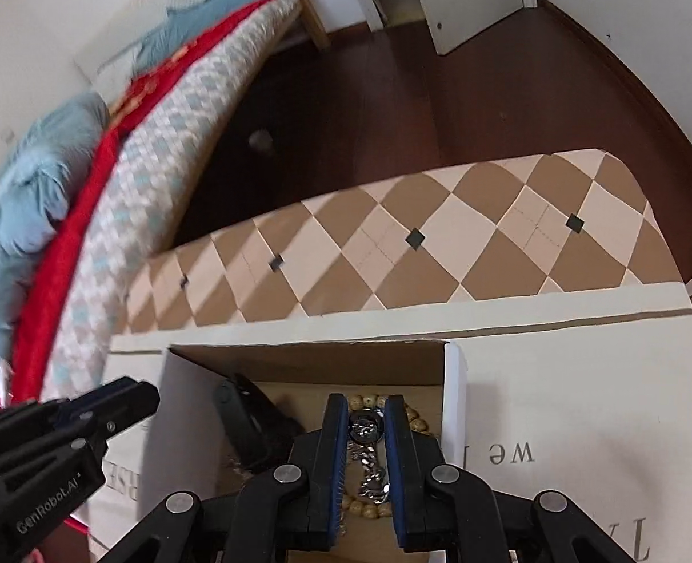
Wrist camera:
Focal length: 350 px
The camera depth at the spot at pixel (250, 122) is 1495 mm.
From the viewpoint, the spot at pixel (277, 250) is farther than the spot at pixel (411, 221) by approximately 43 mm.
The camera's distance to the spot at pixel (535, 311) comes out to 199 mm.
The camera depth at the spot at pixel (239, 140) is 1443 mm.
